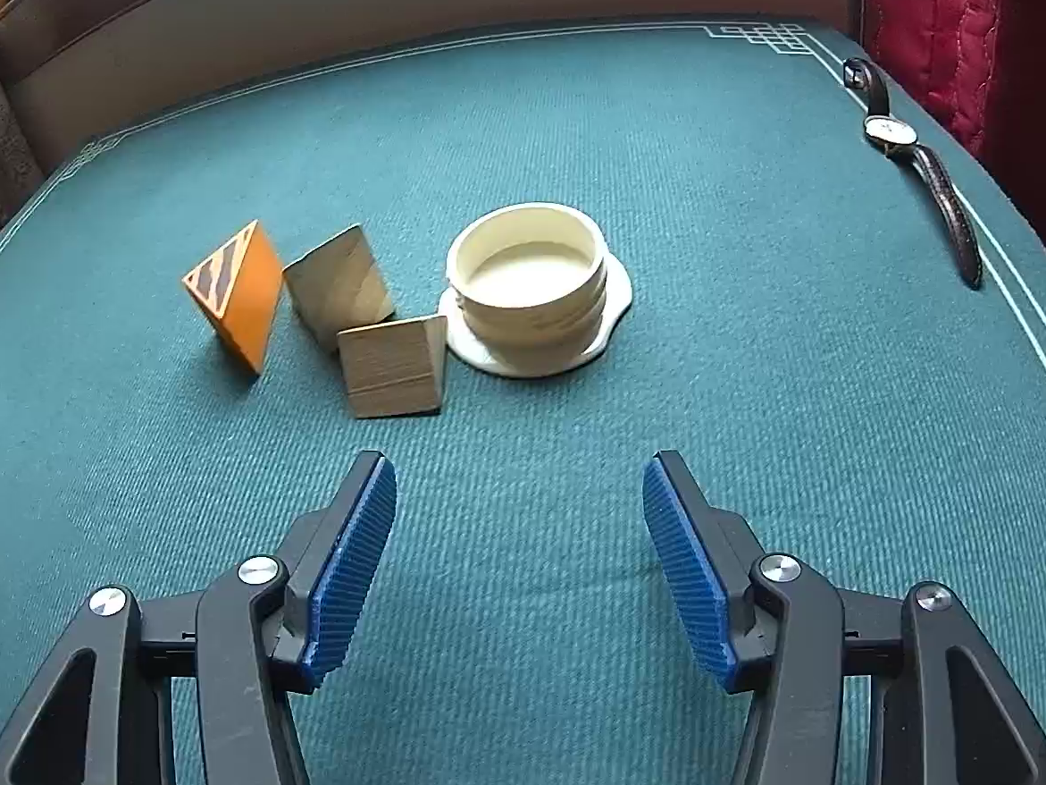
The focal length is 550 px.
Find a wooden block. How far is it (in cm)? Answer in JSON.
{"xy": [396, 379], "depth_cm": 16.0}
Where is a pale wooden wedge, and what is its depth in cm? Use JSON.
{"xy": [339, 285], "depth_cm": 16.7}
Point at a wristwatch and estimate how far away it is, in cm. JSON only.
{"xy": [918, 164], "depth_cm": 19.5}
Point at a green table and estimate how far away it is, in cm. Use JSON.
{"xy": [789, 406], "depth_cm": 14.2}
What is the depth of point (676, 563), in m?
0.091
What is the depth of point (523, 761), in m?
0.092
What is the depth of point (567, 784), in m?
0.087
